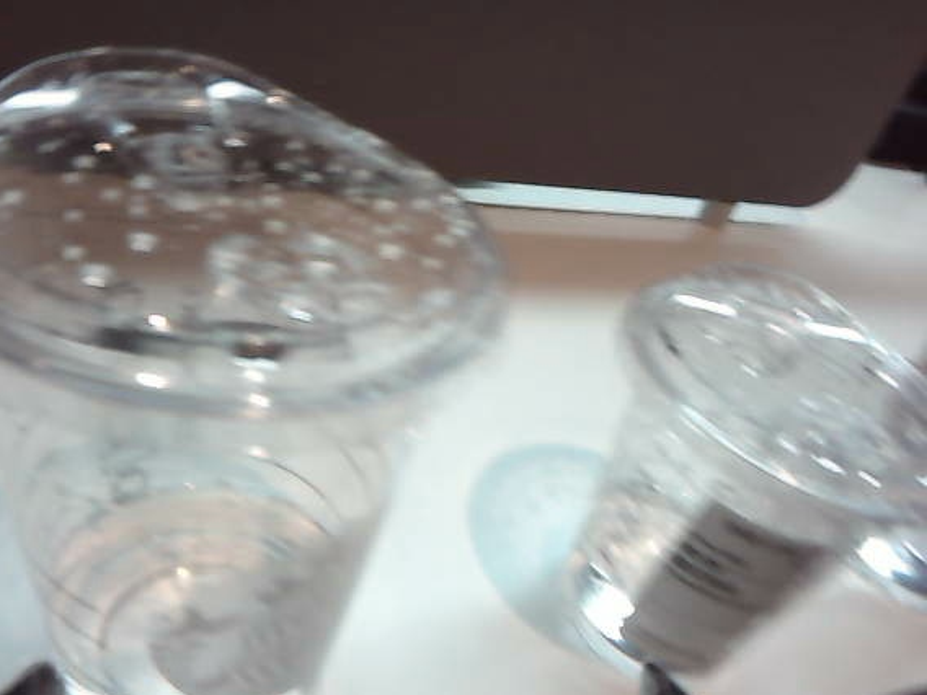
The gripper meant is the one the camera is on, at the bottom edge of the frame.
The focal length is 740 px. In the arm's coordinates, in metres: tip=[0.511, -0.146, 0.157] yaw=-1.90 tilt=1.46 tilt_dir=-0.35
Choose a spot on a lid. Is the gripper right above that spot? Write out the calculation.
Lid: pixel (761, 359)
Going straight down, the gripper lands: below the image
Offset right in the image ≈ 0.103 m
Offset up in the image ≈ 0.117 m
Image right, in the arm's axes = (cos(yaw), sin(yaw)) = (cos(-1.90), sin(-1.90)) = (-0.323, -0.946)
Image up, in the arm's axes = (-sin(yaw), cos(yaw)) = (0.946, -0.323)
Move = offset right × image right + offset up × image up = 0.103 × (-0.323, -0.946) + 0.117 × (0.946, -0.323) = (0.077, -0.135) m
New position = tip + move = (0.511, -0.146) + (0.077, -0.135) = (0.588, -0.281) m
Length of the move = √(0.077² + (-0.135)²) = 0.155 m
Lined up (within 0.02 m)? 0.155 ≥ 0.02, so no
